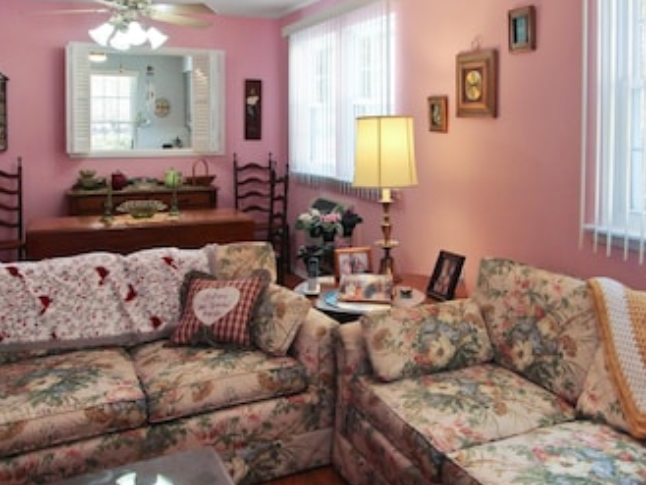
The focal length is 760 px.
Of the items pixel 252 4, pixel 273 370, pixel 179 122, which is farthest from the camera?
pixel 179 122

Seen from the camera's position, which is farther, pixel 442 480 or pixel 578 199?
pixel 578 199

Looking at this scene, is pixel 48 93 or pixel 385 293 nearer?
pixel 385 293

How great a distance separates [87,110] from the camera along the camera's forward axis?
21.1 feet

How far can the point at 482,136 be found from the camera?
3.81 metres

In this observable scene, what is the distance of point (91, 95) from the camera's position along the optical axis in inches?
269

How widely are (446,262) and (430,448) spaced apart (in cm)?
139

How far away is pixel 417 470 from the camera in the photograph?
2.32m

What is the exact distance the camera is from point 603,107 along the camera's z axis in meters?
2.97

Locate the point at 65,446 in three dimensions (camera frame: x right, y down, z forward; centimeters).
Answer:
(-86, 69, 258)

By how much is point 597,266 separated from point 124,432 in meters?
1.95

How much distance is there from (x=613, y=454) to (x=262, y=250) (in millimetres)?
1973

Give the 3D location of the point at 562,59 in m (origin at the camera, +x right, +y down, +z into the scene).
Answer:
(1.02, -0.77, 3.22)

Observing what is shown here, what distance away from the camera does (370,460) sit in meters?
2.67

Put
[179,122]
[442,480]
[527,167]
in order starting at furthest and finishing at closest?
1. [179,122]
2. [527,167]
3. [442,480]

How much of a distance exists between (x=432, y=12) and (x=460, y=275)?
155 centimetres

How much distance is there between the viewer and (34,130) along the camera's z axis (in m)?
6.37

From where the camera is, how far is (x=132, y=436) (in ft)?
8.78

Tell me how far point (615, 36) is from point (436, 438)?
5.62 ft

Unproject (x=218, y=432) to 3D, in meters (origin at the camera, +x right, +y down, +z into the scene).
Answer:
(-0.38, 0.71, 2.81)

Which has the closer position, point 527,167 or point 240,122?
point 527,167

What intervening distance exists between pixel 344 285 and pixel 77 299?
114 cm

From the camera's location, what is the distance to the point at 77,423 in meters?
2.58
